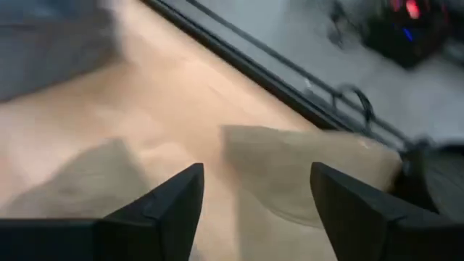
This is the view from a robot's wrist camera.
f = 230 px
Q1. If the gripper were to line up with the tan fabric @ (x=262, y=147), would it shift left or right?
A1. right

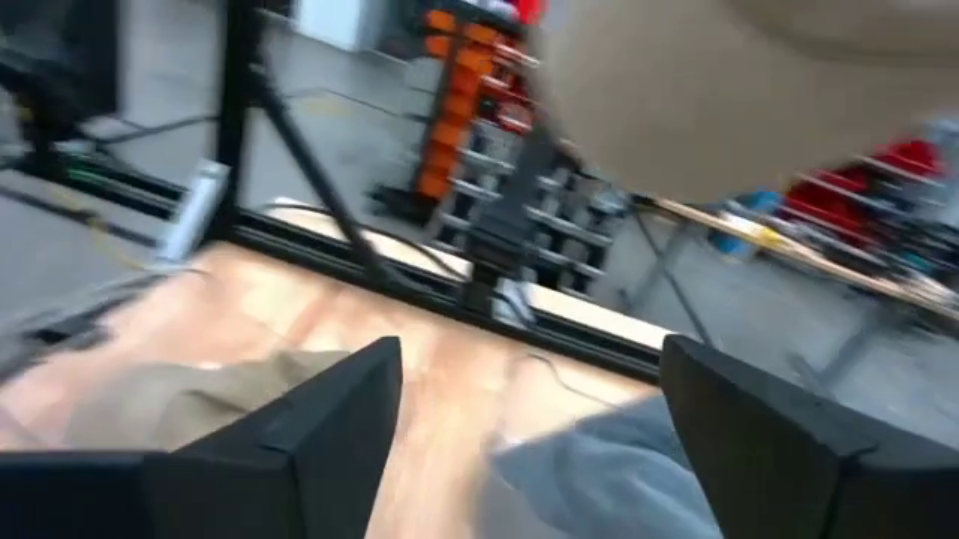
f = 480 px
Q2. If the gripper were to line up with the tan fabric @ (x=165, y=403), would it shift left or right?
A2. left

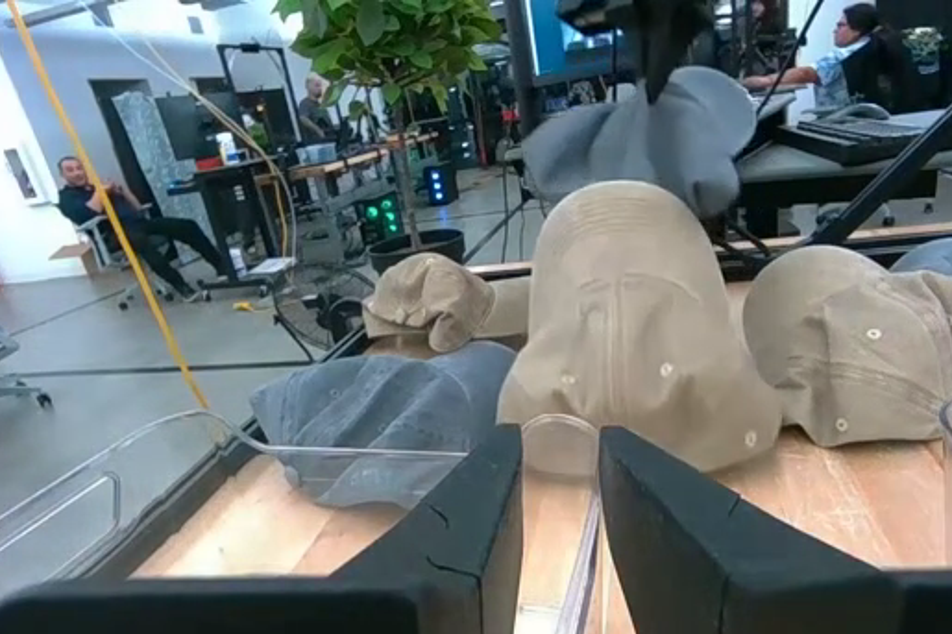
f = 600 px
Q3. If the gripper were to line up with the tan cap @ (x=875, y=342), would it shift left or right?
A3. right

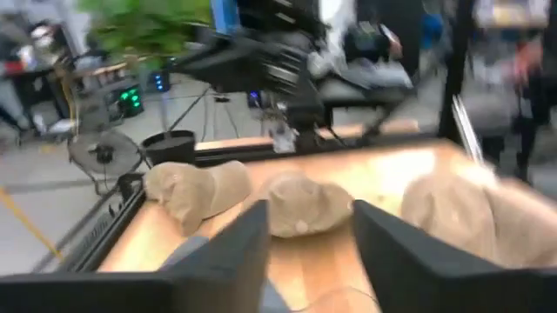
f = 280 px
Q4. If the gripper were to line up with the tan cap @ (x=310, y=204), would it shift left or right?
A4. right

